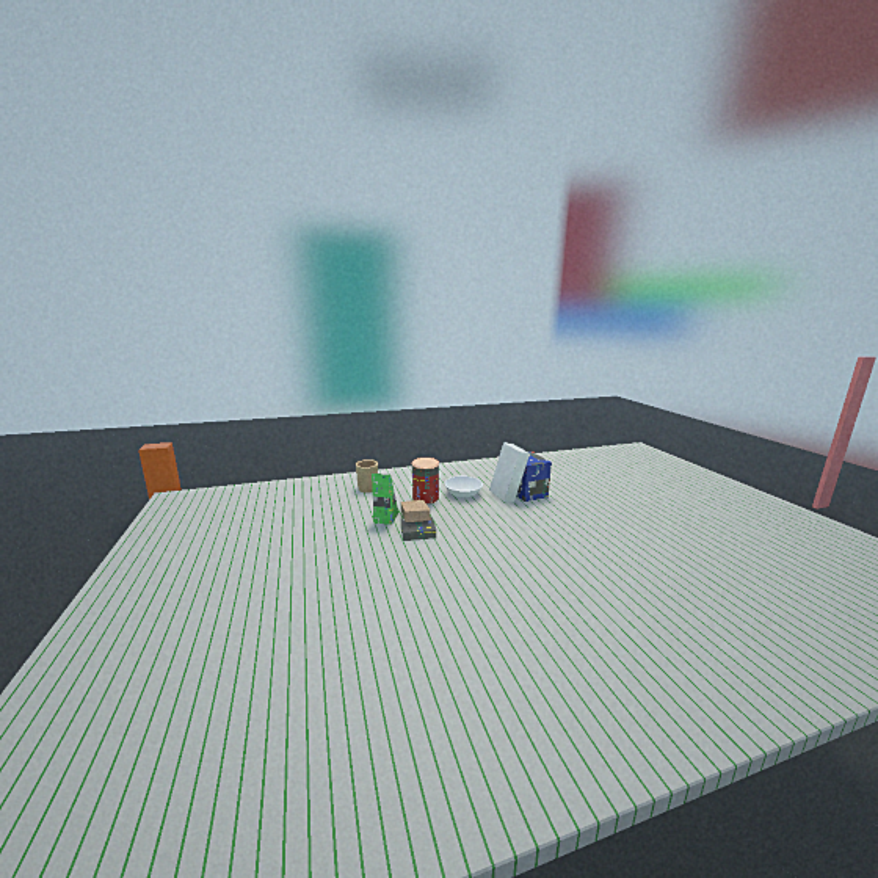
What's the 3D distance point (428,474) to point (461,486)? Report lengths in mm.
approximately 162 mm
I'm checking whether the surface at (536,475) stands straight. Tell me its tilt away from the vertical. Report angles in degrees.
approximately 0 deg
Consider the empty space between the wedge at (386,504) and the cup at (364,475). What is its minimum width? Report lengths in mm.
approximately 122 mm
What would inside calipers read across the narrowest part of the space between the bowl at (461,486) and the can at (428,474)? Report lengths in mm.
approximately 20 mm
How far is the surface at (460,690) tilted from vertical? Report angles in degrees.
approximately 90 deg
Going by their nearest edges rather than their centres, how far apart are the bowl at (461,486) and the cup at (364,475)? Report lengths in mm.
approximately 193 mm
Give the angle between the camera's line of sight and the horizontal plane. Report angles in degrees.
approximately 18 deg
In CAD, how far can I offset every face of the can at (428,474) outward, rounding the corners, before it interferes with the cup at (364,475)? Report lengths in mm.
approximately 113 mm
